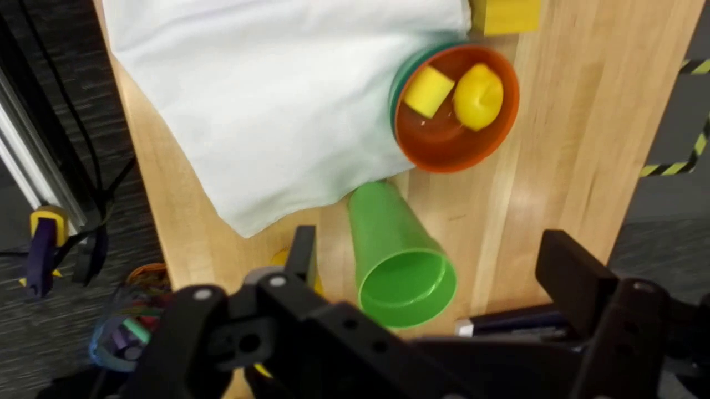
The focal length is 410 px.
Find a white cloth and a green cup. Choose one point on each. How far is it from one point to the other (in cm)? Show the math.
White cloth: at (277, 111), depth ~ 40.6 cm
Green cup: at (393, 233), depth ~ 37.3 cm
Difference in the image plane ~ 16.5 cm
Depth difference = 40.6 - 37.3 = 3.3 cm
Straight-line distance = sqrt(difference in the image plane**2 + depth difference**2) = sqrt(16.5**2 + 3.3**2) = 16.8 cm
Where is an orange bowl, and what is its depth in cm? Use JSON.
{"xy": [449, 150], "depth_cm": 43.3}
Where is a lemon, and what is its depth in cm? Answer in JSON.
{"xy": [477, 96], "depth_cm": 37.9}
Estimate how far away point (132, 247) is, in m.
1.363
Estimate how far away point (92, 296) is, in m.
1.426
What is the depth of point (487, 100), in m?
0.382
